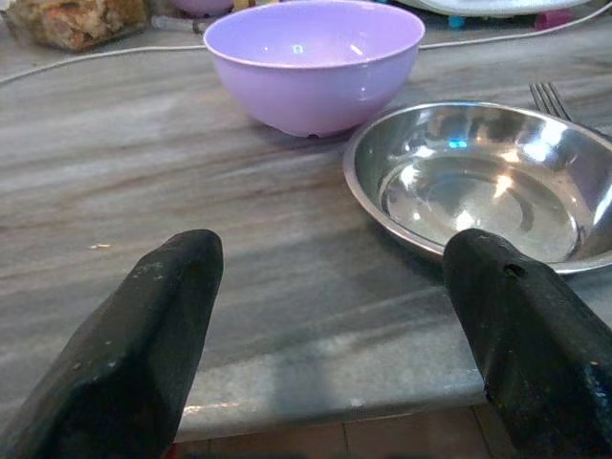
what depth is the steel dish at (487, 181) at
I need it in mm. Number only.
218

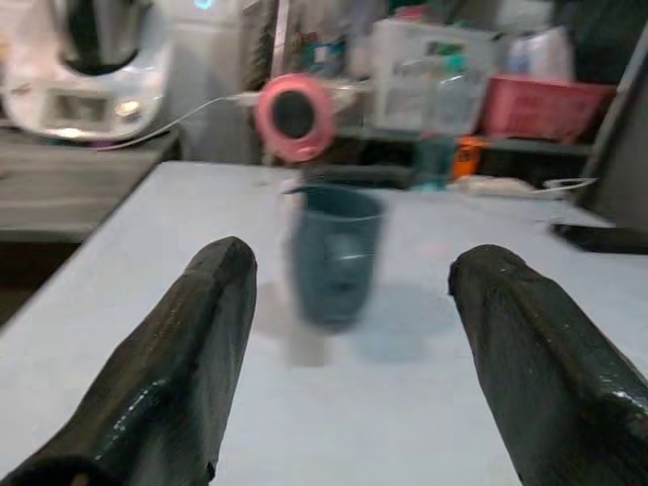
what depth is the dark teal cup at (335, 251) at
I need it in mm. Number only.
262

